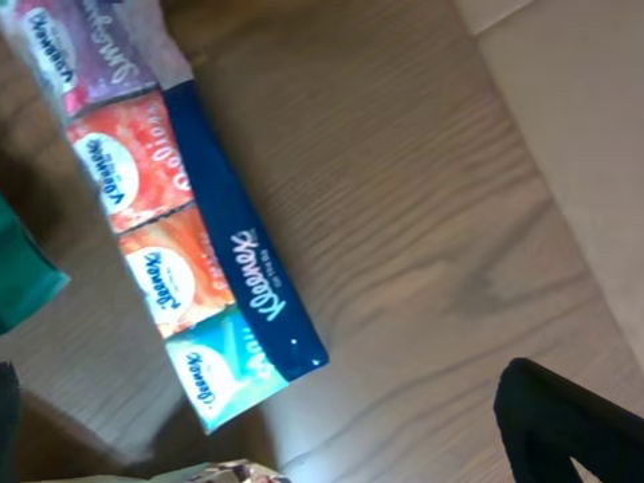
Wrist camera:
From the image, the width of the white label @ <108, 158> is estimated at 19 millimeters.
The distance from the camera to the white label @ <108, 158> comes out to 189 millimeters.
